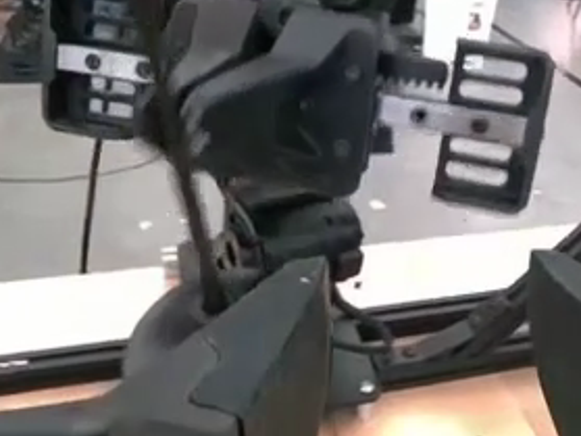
### I'd like the distance from the camera to the spot at [1, 157]. No need to be exact.
2.58m

### I'd like the distance from the camera to the spot at [469, 101]. No need to be exact.
0.22m

### I'd like the distance from the camera to the spot at [409, 416]. No need to be exact.
0.48m

### I'd like the distance from the camera to the spot at [413, 347]. No need to be exact.
0.50m

### I'd like the distance from the camera to the spot at [225, 147]. No need to be exact.
0.20m

### I'd like the distance from the camera to the spot at [228, 57]. No need to be exact.
0.19m

### Judging from the image, how far is the spot at [413, 347] from the spot at [1, 157]? No need to be exact.
2.39m

### What's the range from the camera to the spot at [317, 332]? No need to be exact.
0.09m

